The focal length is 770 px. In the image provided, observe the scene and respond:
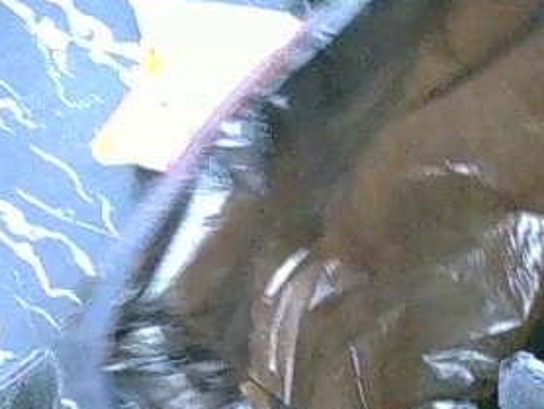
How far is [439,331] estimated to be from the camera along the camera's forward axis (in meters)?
0.367

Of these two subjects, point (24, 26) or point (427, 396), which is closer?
point (427, 396)

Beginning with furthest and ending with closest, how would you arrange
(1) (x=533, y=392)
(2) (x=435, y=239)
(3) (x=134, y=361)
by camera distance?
(2) (x=435, y=239)
(3) (x=134, y=361)
(1) (x=533, y=392)

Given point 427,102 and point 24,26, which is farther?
point 24,26

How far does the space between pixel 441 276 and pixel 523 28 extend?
0.145 m

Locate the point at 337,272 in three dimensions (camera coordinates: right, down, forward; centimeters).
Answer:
(3.2, 3.4, 36.9)

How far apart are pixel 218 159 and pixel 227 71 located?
10.44 inches

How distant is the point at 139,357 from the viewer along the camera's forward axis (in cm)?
17.4

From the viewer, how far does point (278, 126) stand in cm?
21.0

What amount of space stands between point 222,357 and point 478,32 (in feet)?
0.460

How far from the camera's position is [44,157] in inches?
19.46

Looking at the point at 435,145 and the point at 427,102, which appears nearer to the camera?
the point at 427,102

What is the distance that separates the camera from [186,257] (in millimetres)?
187

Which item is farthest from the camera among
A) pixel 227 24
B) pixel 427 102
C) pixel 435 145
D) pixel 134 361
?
pixel 227 24

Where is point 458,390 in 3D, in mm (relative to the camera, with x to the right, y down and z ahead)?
(91, 91, 365)

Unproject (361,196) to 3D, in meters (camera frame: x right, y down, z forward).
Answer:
(0.039, -0.003, 0.335)

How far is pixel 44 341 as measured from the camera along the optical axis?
46.0 centimetres

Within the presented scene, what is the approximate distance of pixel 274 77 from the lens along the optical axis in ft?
0.666

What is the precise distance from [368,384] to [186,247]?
0.731 feet

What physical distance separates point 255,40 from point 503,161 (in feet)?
0.611

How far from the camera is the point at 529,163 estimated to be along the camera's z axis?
332 mm

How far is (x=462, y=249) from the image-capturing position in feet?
1.189
